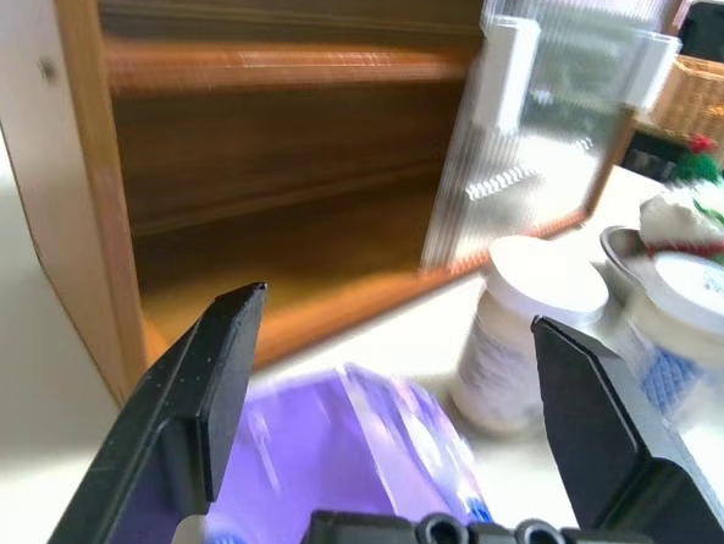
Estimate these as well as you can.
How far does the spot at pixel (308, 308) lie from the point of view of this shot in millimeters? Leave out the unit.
310

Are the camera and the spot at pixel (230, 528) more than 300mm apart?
No

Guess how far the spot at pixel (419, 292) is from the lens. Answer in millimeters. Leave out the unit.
352

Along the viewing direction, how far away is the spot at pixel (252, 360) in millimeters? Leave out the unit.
105

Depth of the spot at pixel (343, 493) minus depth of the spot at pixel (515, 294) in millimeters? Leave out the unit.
-56

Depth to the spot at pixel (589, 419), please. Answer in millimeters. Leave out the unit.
85

